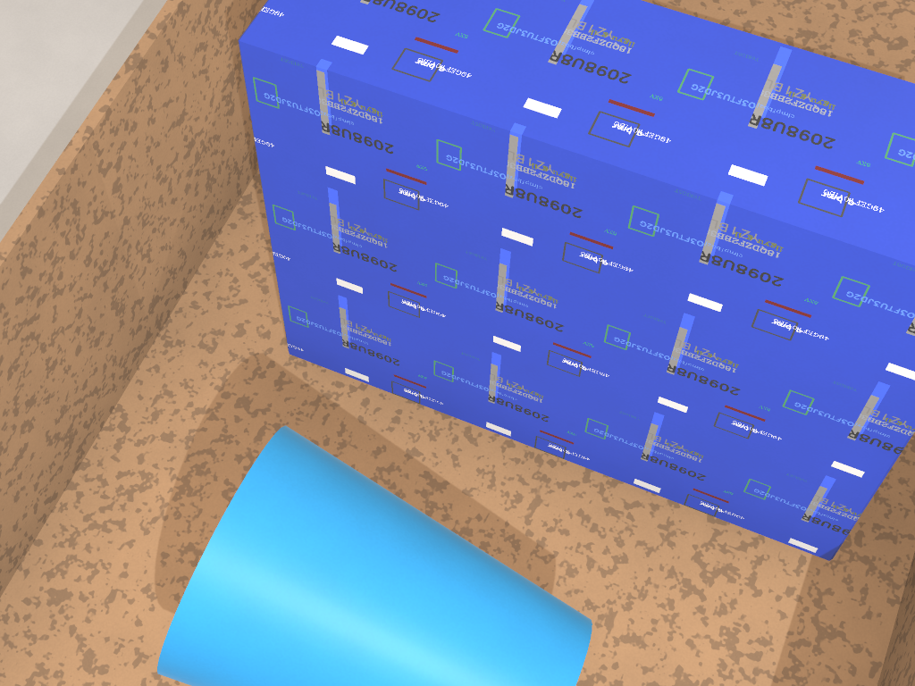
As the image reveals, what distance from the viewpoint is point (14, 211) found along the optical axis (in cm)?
53.9

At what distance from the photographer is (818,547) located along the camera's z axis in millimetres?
450

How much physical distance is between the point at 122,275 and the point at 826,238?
250 millimetres

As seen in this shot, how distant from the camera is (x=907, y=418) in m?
0.373

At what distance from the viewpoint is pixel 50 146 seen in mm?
554

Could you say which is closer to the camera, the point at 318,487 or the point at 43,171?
the point at 318,487

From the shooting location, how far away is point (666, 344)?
1.285ft

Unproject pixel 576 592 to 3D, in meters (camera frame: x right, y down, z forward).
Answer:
(0.042, 0.087, 0.457)

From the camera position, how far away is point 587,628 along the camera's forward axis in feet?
1.262

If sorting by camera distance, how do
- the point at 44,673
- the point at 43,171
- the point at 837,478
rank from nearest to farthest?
1. the point at 837,478
2. the point at 44,673
3. the point at 43,171

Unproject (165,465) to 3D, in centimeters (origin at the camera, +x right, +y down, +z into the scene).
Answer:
(-10.8, 4.5, 48.2)

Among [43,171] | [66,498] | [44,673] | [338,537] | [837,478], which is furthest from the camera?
[43,171]

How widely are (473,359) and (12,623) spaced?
185 mm

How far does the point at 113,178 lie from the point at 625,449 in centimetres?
19.5

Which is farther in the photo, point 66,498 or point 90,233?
point 66,498

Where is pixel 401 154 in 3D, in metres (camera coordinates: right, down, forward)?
(-0.016, -0.054, 0.371)

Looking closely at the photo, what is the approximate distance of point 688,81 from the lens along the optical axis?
1.167 feet

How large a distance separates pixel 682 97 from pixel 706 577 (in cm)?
18.4

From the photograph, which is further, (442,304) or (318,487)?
(442,304)

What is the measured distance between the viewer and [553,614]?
0.381 m

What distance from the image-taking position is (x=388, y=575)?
0.365 metres

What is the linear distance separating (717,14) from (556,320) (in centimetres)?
15.7

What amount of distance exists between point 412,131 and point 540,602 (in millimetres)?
141
